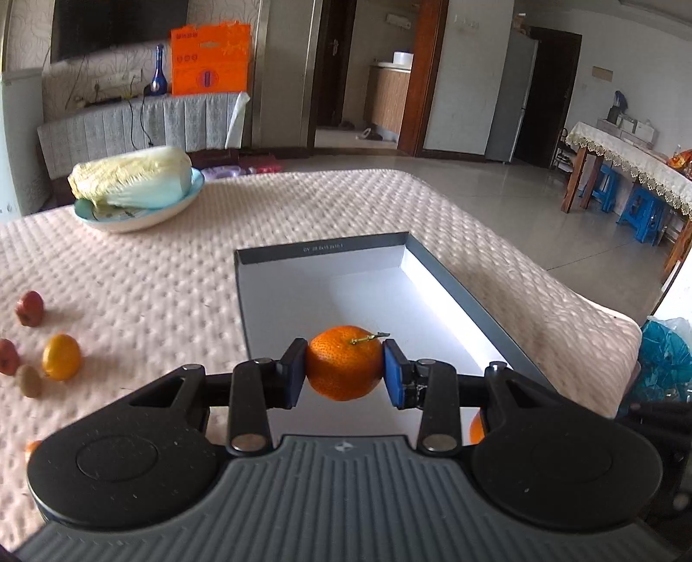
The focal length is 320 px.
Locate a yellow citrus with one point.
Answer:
[62,357]

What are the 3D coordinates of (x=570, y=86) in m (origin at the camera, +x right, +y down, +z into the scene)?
(2.800, -2.303, 2.792)

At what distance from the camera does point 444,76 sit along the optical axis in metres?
2.23

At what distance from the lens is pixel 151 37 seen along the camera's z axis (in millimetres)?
1246

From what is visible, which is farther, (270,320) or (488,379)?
(270,320)

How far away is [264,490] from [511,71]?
3.51 metres

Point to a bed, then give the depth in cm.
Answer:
(355, 203), 47.3 cm

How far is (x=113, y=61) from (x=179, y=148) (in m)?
1.84

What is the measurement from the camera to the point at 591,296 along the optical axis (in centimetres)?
126.8

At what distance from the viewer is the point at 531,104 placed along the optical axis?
2.99 meters

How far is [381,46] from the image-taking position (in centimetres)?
294.4

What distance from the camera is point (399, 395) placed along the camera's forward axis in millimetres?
101

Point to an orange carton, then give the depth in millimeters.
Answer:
(210, 59), 1242 millimeters

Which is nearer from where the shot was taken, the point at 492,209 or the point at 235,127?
the point at 235,127

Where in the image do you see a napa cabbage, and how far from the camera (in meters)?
(132,177), 0.341 meters

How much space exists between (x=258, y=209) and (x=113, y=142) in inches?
58.60

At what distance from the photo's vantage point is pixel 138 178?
0.34 meters

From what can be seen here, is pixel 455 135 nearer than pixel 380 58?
Yes

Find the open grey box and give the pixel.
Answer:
(321, 247)

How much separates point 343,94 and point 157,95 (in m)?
2.25

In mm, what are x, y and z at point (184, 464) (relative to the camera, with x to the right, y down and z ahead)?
(-32, 38, 50)

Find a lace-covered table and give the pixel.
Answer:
[632, 156]

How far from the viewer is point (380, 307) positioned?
11.24 inches
